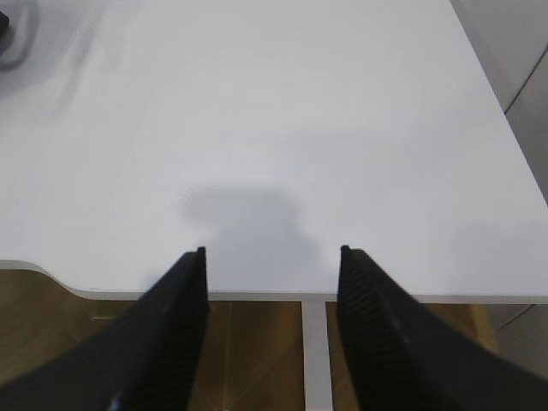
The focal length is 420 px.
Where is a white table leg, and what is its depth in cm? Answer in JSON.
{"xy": [312, 327], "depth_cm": 105.8}
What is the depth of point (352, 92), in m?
0.465
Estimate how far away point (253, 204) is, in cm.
37.3
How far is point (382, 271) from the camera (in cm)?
10.2
